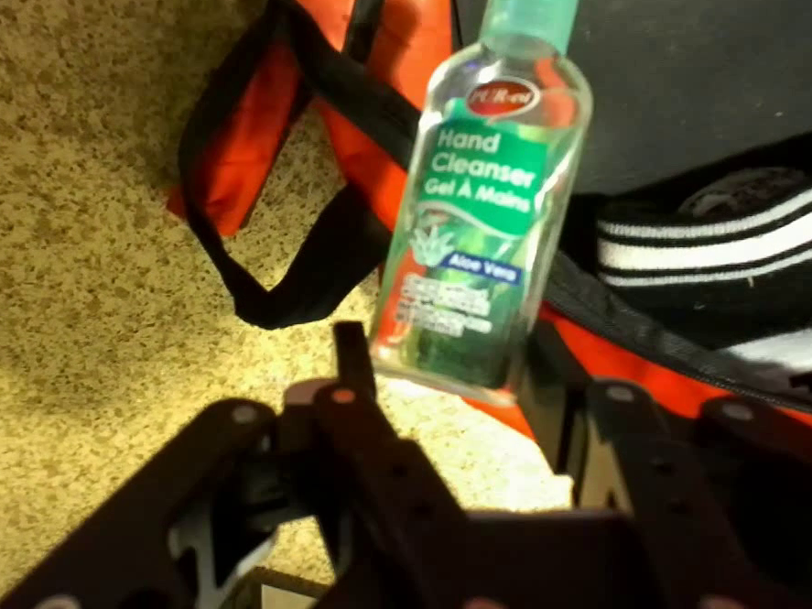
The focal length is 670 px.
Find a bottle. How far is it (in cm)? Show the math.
Pixel: (508, 95)
Endpoints: (414, 152), (569, 193)
Apparent size = sqrt((569 - 414)**2 + (193 - 152)**2) = 160 px
True size ~ 3.7 cm
Distance = focal length * true size / apparent size = 670 * 3.7 / 160 = 15.5 cm
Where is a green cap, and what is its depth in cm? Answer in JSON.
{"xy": [533, 2], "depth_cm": 15.6}
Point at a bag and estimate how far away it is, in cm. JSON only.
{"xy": [353, 34], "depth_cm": 28.0}
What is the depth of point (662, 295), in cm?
33.0
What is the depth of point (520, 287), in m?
0.15
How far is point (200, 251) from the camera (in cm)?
37.8
